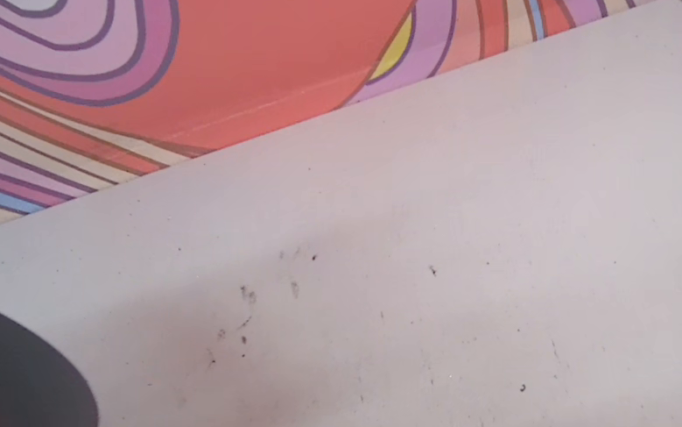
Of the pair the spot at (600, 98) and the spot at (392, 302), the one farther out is the spot at (600, 98).
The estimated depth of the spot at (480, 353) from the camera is 24.4 centimetres.
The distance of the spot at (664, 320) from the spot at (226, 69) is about 36.1 centimetres.
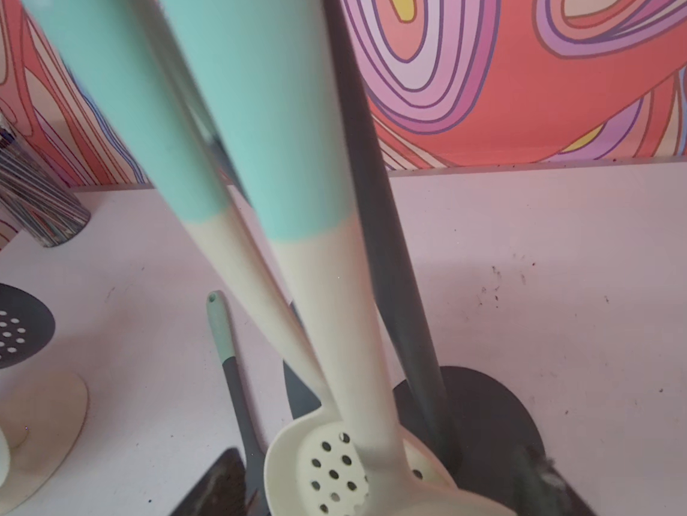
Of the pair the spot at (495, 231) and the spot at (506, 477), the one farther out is the spot at (495, 231).
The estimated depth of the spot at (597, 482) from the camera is 28.5 centimetres.
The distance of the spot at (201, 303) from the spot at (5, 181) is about 35.9 centimetres.
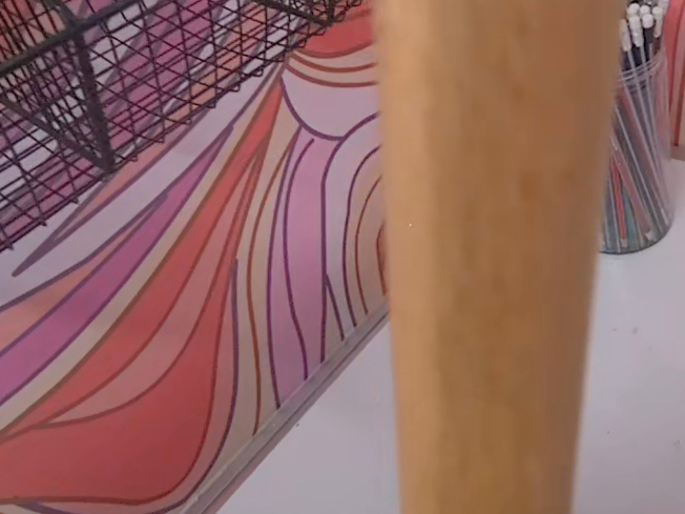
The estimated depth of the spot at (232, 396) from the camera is 56.0 centimetres.
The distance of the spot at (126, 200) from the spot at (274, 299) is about 14.1 centimetres.
